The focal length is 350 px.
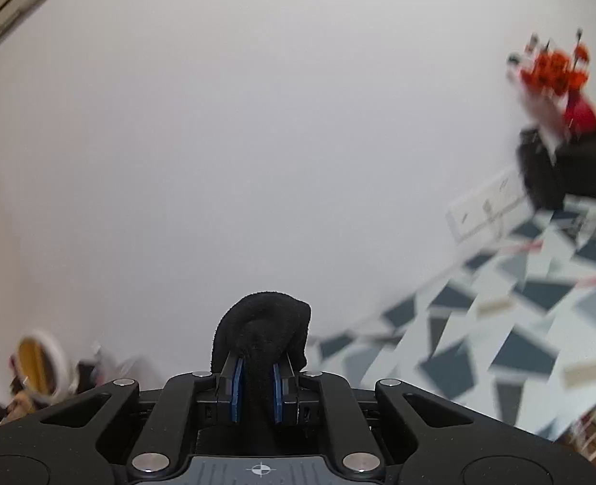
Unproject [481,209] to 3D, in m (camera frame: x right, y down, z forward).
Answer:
(0.534, -0.105, 0.954)

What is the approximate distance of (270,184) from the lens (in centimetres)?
88.3

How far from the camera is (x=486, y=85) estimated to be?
2.965ft

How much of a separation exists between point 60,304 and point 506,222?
131.7 centimetres

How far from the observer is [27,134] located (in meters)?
0.804

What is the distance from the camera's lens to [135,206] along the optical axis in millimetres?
852

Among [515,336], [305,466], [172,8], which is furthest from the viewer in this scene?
[172,8]

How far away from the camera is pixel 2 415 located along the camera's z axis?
684mm

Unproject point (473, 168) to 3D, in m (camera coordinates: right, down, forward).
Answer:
(0.505, -0.218, 0.936)

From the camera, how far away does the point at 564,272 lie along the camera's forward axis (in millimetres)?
641

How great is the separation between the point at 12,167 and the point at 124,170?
0.392 metres

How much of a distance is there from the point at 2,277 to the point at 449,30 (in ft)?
5.008

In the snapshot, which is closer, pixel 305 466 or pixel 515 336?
pixel 305 466

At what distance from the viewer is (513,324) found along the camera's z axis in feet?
2.001

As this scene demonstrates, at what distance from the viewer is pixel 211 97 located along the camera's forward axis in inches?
33.24

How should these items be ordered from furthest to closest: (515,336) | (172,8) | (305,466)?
(172,8) → (515,336) → (305,466)

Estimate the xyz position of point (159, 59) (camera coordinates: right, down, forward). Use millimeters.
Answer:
(-347, -491, 818)

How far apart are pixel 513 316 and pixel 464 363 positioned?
6.09 inches

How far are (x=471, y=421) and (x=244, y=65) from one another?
93.3cm

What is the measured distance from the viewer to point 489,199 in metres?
0.952

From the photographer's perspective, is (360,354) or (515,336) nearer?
(515,336)

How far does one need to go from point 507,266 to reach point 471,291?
12.4 centimetres
